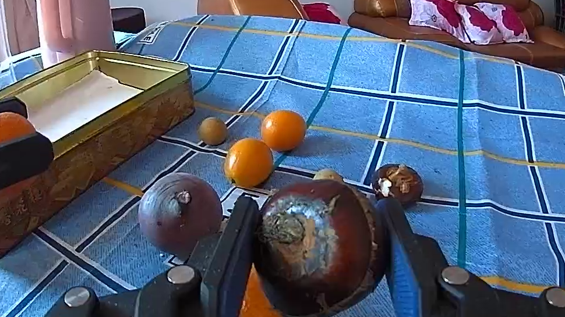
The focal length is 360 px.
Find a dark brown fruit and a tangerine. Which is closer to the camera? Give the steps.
Dark brown fruit: at (321, 242), depth ≈ 9.1 cm
Tangerine: at (282, 127), depth ≈ 30.9 cm
Compare the depths: 9.1 < 30.9
Closer: dark brown fruit
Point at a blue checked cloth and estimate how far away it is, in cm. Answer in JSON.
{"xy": [554, 182], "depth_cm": 27.1}
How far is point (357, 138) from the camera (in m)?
0.345
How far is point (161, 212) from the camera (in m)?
0.183
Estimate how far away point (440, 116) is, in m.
0.373
